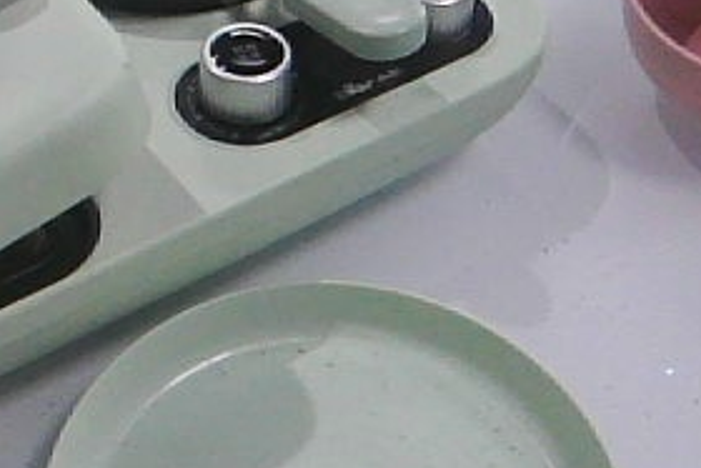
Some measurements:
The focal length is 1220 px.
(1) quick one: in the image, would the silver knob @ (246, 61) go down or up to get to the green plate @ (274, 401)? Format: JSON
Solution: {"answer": "down"}
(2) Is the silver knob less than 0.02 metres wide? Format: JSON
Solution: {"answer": false}
